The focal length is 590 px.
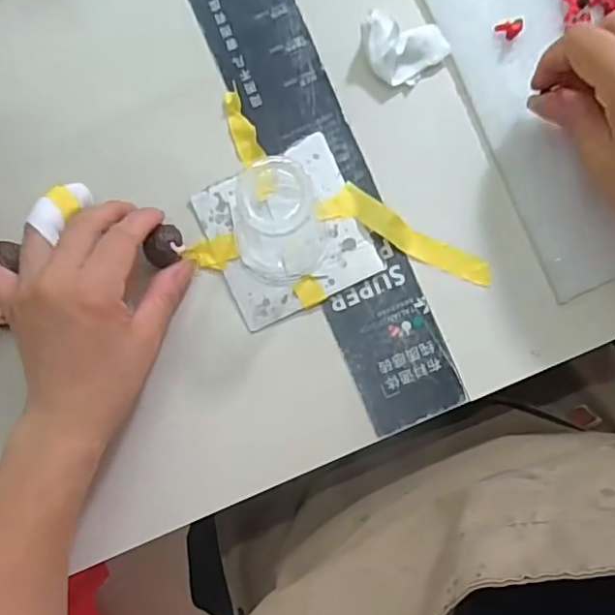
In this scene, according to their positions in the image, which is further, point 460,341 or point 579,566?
point 460,341

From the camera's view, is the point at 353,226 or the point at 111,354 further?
the point at 353,226

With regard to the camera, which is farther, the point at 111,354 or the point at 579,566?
the point at 111,354

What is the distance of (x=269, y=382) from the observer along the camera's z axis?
36.1cm

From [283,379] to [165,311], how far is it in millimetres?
82

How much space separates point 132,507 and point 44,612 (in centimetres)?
7.5

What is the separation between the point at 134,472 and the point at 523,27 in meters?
0.352

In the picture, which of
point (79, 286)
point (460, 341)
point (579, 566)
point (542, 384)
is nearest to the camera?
point (579, 566)

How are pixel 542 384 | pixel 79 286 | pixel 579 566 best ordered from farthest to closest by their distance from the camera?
pixel 542 384 > pixel 79 286 > pixel 579 566

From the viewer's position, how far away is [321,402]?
0.359 metres

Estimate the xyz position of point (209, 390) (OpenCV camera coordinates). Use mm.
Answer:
(-61, 54, 358)

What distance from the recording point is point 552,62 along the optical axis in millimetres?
338

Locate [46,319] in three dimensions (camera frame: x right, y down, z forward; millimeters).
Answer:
(-132, 9, 297)

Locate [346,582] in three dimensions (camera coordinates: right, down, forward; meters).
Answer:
(0.019, 0.133, 0.261)

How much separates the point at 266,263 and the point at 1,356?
17.6 cm

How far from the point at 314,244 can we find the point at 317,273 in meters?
0.017

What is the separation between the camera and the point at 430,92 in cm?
38.6

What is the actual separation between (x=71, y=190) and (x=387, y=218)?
186mm

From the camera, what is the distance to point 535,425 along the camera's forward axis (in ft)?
1.388

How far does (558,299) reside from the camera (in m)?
0.360

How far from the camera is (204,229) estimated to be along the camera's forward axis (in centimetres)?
37.4

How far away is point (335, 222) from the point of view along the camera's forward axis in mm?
370

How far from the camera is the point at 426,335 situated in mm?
360
